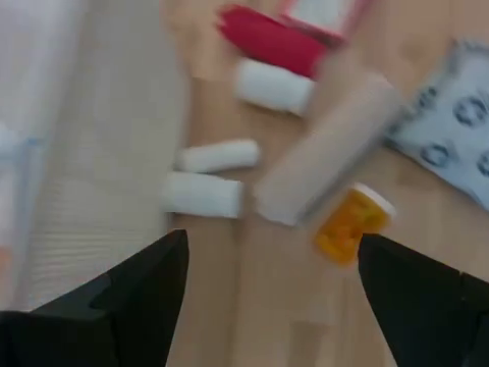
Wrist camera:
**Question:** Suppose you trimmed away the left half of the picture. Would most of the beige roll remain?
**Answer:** yes

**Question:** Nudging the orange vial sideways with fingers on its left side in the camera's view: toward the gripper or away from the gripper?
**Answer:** away from the gripper

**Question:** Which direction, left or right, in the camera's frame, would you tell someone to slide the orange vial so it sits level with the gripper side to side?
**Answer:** left

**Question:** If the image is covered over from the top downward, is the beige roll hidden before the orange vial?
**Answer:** yes

